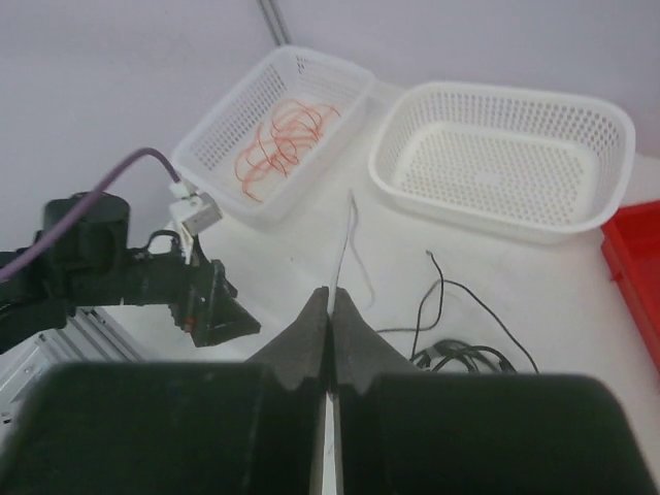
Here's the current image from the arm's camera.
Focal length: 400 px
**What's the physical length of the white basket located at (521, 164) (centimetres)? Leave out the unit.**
35.8

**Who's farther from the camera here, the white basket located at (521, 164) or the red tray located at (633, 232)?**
white basket

